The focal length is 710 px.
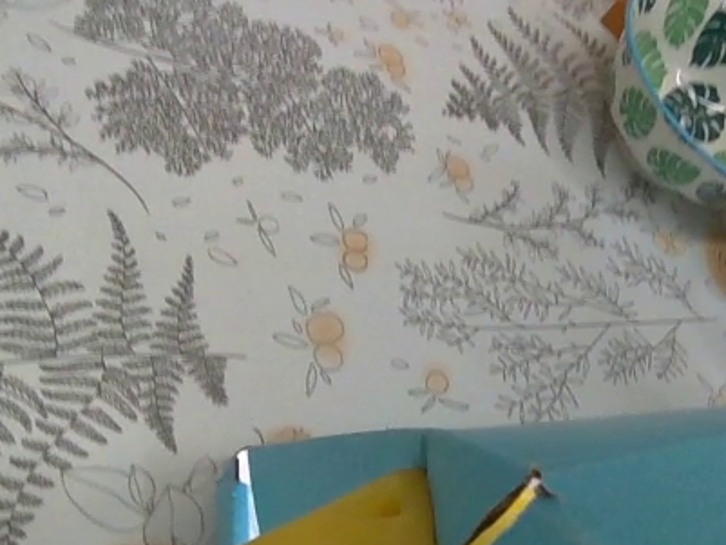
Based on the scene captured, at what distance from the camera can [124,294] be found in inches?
8.77

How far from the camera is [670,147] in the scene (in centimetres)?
27.8

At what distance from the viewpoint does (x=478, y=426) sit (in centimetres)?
24.3

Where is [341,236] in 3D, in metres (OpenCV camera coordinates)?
(-0.007, -0.013, 0.258)

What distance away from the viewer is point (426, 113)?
29.9 centimetres

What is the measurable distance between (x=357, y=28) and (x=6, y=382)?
19.6 cm

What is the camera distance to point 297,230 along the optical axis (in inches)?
9.94

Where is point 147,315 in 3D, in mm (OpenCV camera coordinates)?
(-65, 13, 222)

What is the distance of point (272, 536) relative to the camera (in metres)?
0.076

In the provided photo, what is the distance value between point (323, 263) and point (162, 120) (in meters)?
0.076

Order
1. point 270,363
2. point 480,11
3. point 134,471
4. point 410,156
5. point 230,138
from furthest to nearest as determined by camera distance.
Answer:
point 480,11 → point 410,156 → point 230,138 → point 270,363 → point 134,471

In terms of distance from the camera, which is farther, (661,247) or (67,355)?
(661,247)

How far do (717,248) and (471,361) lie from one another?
15.7 centimetres

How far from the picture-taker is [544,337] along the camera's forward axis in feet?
0.882

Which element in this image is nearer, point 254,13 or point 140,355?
point 140,355

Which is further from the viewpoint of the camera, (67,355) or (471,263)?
(471,263)

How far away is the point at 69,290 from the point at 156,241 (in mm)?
30

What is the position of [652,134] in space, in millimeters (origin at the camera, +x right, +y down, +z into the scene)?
(121, -58, 283)

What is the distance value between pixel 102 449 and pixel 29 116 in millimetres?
112

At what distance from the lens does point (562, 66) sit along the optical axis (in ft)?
1.130

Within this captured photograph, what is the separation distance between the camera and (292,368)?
0.230 m

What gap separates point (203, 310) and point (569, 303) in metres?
0.143

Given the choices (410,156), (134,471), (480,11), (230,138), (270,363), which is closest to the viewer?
(134,471)
